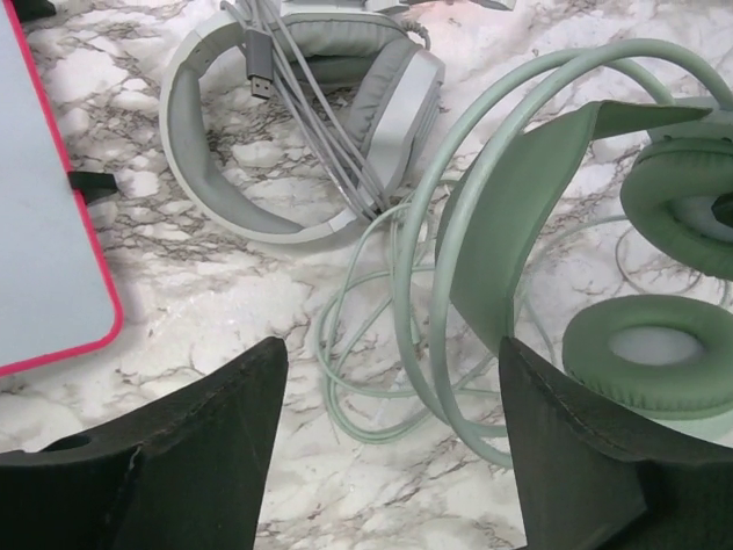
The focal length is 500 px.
For the mint-green headset located at (713, 153), what's the left/right correction for the gripper? Roughly is fine. Tell me briefly.
Answer: Around 14 cm right.
The grey-white over-ear headset located at (345, 46) closer than 19 cm to the fingertips?
Answer: no
Would the gripper still be short of the mint-green headset located at (713, 153) after advancing 5 cm in the direction it points?
Answer: yes
